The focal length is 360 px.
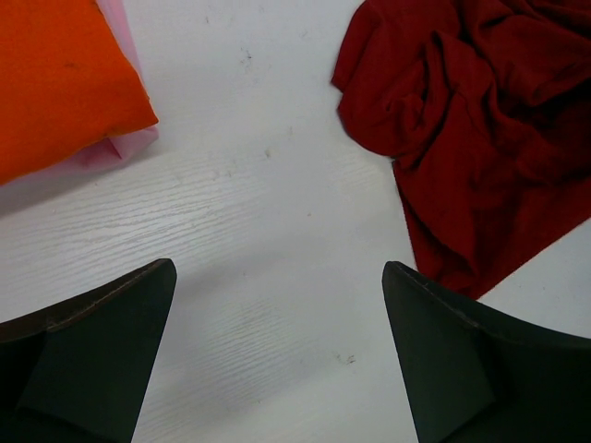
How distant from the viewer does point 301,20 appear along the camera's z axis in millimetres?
326

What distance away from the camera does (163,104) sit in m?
0.28

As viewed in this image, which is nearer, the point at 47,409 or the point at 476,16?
the point at 47,409

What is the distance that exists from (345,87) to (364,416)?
0.960ft

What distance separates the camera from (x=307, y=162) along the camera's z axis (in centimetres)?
31.5

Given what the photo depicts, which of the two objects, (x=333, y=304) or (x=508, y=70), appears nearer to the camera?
(x=333, y=304)

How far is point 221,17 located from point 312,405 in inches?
13.16

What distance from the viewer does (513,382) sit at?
0.07 metres

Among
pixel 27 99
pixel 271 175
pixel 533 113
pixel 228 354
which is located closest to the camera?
pixel 27 99

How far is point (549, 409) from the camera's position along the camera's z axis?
61 mm

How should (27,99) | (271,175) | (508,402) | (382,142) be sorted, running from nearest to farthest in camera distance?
(508,402) → (27,99) → (271,175) → (382,142)

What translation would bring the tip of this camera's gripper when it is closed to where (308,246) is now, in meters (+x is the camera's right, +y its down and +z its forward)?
(0.020, 0.000, 0.159)

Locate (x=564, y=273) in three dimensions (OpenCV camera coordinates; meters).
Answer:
(0.311, 0.053, 0.405)

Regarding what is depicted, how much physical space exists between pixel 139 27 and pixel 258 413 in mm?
318

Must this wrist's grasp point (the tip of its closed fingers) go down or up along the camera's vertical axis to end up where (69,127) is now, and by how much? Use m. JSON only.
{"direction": "up", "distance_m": 0.071}

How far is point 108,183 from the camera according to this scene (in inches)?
10.36

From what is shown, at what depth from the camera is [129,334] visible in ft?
0.36

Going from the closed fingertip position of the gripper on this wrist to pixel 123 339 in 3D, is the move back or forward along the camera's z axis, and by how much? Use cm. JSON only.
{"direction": "back", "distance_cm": 4.3}

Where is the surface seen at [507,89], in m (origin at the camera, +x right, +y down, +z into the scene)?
(0.208, -0.132, 0.343)

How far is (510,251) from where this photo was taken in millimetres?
344

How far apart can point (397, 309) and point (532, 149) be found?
1.021 feet

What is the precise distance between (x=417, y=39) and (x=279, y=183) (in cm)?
20.0

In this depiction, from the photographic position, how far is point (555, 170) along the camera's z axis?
0.35 metres

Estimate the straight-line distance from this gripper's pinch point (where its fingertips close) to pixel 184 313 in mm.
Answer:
151

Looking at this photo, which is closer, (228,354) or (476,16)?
(228,354)

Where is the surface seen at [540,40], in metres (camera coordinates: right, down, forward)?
(0.260, -0.195, 0.372)

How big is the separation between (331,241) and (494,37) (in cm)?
26.8
